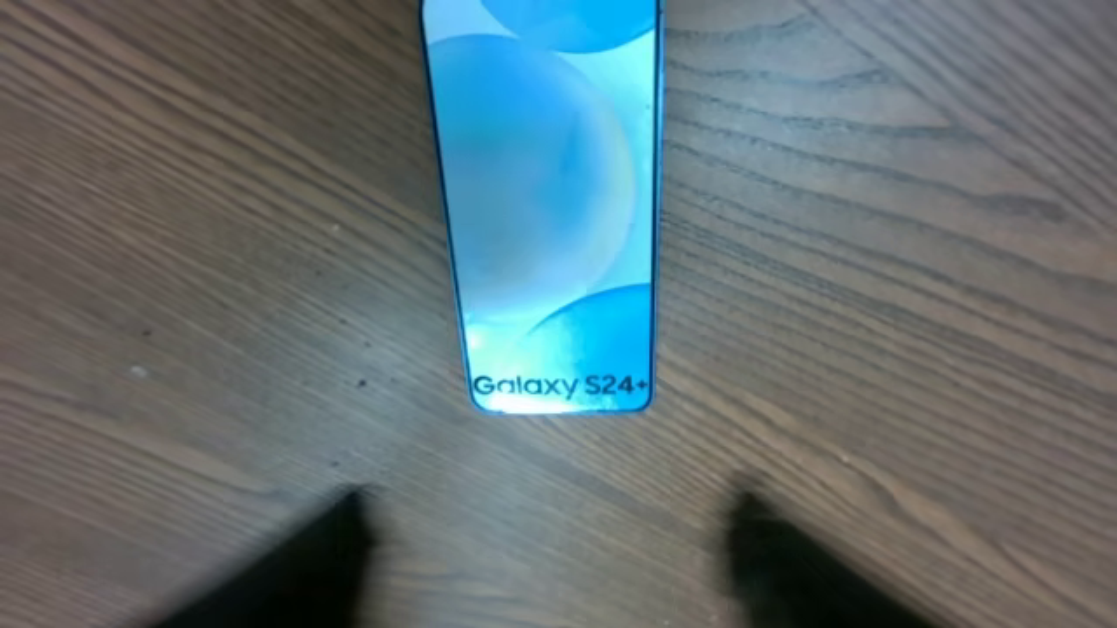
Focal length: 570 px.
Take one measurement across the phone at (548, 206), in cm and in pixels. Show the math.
Physical size ~ 7.4 cm
Edges: (445, 206), (658, 206)
Size in the image = 658 - 445 = 213 px
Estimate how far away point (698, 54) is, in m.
0.18
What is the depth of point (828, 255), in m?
0.21
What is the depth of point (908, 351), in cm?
22.2
